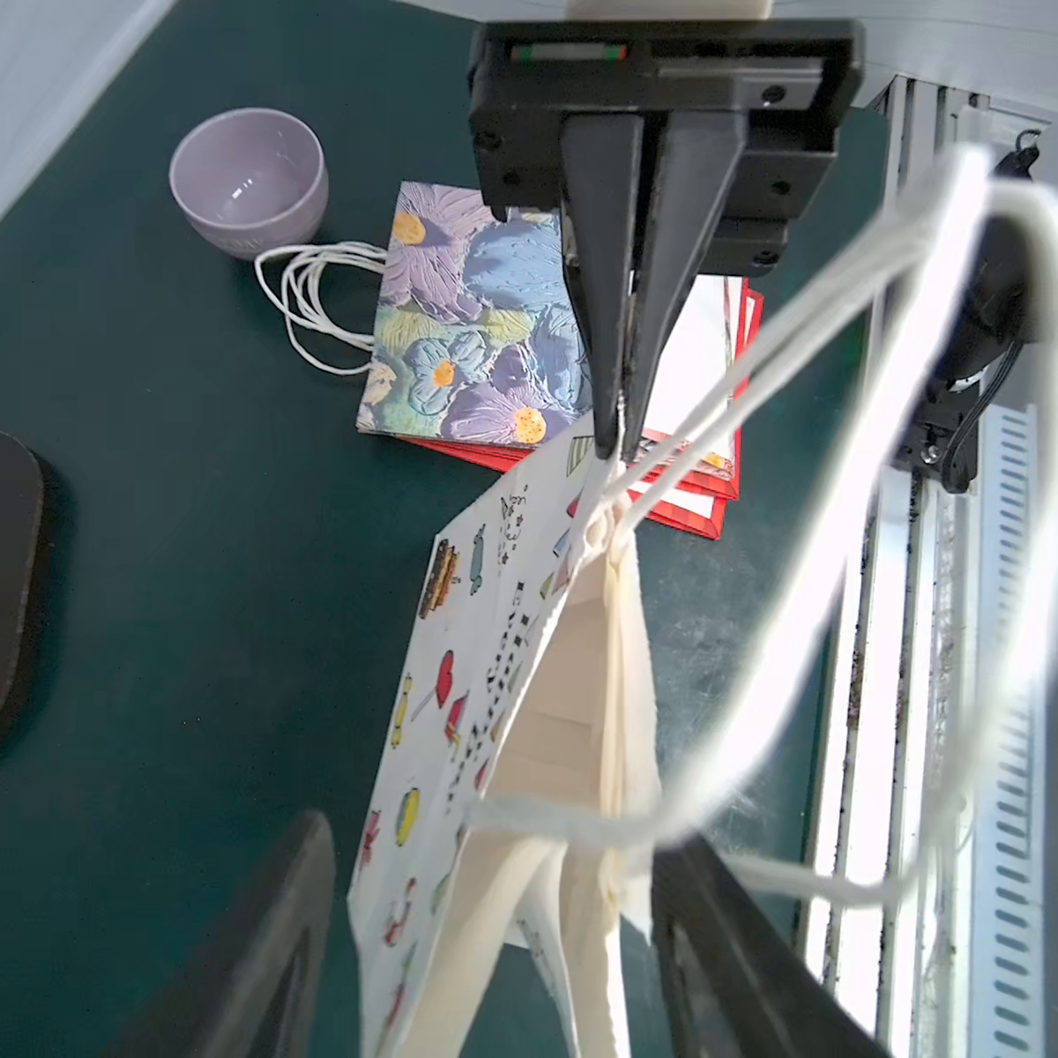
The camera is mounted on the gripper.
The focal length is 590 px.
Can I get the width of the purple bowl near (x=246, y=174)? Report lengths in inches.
I'd put it at 4.4 in.
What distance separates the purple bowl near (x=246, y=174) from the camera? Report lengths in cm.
Approximately 48.2 cm.
